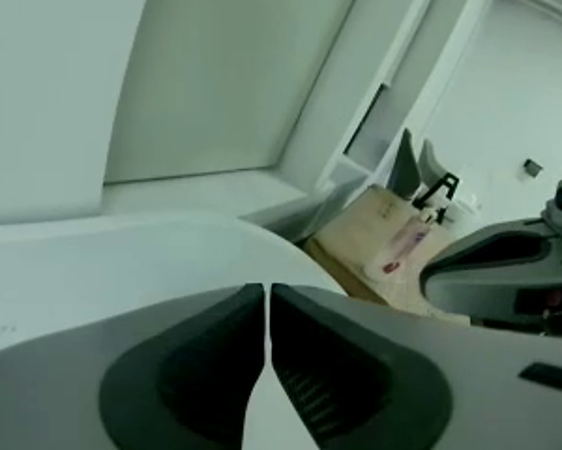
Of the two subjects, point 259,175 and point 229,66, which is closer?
point 229,66

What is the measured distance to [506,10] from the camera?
194.1 cm

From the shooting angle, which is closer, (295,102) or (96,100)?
(96,100)

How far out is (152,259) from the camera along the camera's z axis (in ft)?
1.849

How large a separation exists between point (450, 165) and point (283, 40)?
272.6 cm

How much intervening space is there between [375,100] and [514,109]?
1878 mm

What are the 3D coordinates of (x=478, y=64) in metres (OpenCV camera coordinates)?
(2.108, -1.518, 2.301)

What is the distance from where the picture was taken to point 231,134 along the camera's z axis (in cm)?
87.9

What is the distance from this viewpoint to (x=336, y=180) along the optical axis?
1.449 m

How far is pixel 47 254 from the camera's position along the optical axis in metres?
0.394

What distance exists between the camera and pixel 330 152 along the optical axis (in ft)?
3.518

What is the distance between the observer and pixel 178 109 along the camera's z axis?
2.165 ft

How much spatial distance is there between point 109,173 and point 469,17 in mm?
2300

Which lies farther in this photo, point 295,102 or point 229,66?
point 295,102

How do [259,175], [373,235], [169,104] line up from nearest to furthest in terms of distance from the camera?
[169,104] → [373,235] → [259,175]

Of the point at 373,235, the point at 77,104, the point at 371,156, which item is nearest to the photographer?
the point at 77,104

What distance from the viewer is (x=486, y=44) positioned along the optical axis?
86.07 inches

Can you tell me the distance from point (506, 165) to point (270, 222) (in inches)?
110.17

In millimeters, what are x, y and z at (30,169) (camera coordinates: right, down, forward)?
(-380, -61, 338)

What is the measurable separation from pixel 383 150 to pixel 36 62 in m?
1.850

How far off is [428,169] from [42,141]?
215.6cm

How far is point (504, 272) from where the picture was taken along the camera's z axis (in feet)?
0.512

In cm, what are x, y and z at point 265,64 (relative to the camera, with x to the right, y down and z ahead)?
(-4.5, -47.9, 75.6)
